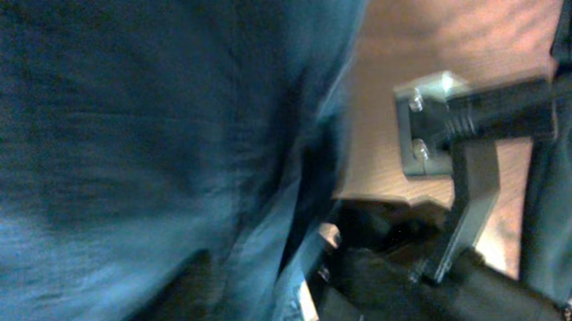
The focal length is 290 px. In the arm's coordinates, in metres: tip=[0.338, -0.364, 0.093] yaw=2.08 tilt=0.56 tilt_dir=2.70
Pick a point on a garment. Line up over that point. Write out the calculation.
Garment: pixel (172, 97)
Going straight down, the gripper lands at: (216, 194)
Offset right in the picture ≈ -0.023 m
Offset up in the picture ≈ 0.059 m
Picture right, in the arm's axes = (cos(yaw), sin(yaw)) = (cos(2.08), sin(2.08)) = (-0.487, 0.873)
Picture up, in the arm's axes = (-sin(yaw), cos(yaw)) = (-0.873, -0.487)
Move = offset right × picture right + offset up × picture up = -0.023 × (-0.487, 0.873) + 0.059 × (-0.873, -0.487) = (-0.040, -0.049) m
Target = tip + move = (0.338, -0.364) + (-0.040, -0.049) = (0.298, -0.413) m
Length of the move = √((-0.040)² + (-0.049)²) = 0.063 m
Lined up already (within 0.02 m)? 0.063 ≥ 0.02, so no
